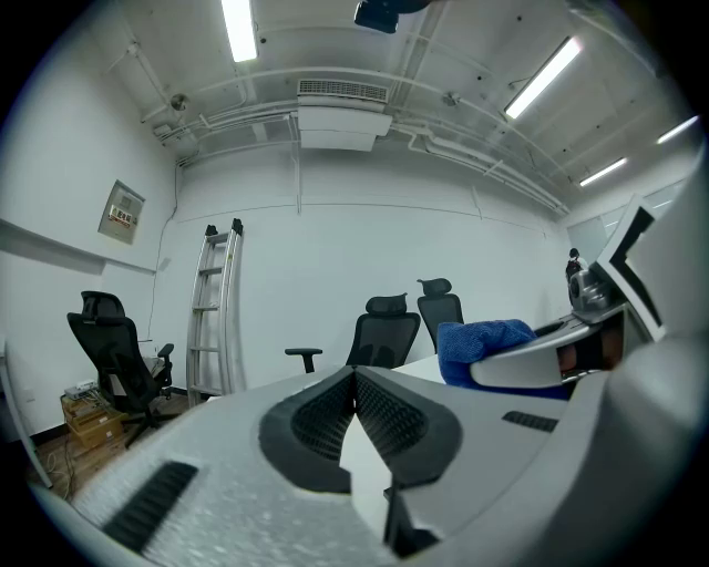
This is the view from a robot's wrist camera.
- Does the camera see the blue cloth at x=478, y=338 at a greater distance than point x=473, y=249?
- No.
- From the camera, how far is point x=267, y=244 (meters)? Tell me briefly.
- Close to 1.69m.
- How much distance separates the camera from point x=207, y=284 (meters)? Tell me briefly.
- It's 1.45m away.
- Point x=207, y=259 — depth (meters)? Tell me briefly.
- 1.47m.
